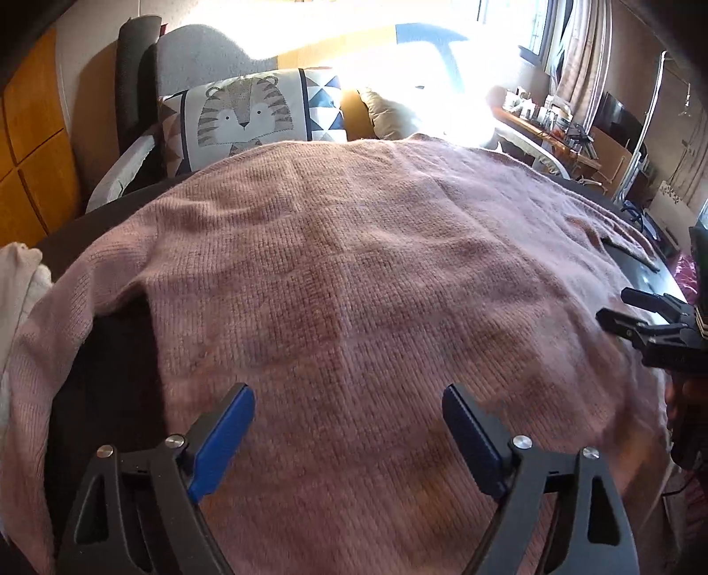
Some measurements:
**Tell me the distance between the camera and the beige pillow near (390, 115). In cm, please. Digits only.**
62.4

**The pink knitted sweater near (354, 274) to the tiger-print cushion near (248, 120), how far, in cm? Digits only.**
62.6

**How far back from the lens is the tiger-print cushion near (248, 120), in cm? Digits only.**
53.3

**What is the depth value of the point at (221, 331), in cm? Digits only.**
14.2

**Is the pink knitted sweater near (354, 274) less than 8.3 centimetres away from where the picture was taken?**
No.

**Which would the camera see as farther away: the point at (145, 283) or the point at (177, 105)?**
point at (177, 105)

